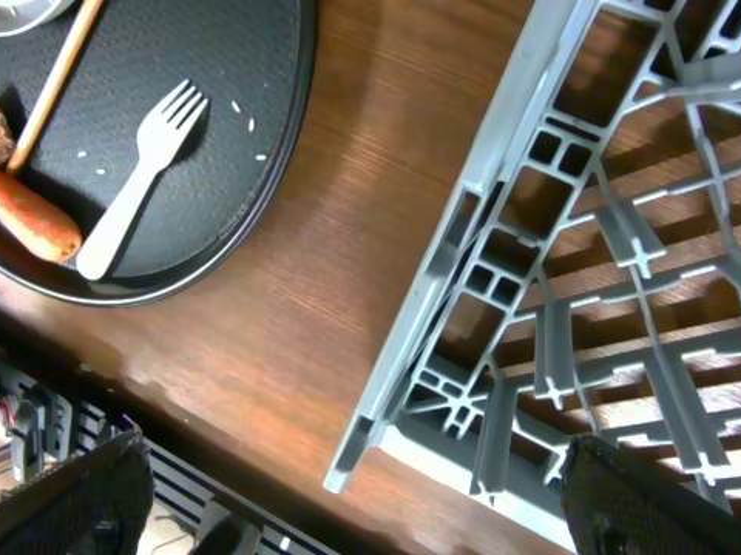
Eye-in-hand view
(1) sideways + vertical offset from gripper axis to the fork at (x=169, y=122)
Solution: left: 10.9 cm and up: 3.3 cm
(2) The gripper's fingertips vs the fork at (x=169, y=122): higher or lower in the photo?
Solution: lower
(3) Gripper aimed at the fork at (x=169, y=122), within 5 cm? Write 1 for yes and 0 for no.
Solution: 0
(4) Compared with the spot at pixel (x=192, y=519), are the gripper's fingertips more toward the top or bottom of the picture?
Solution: top
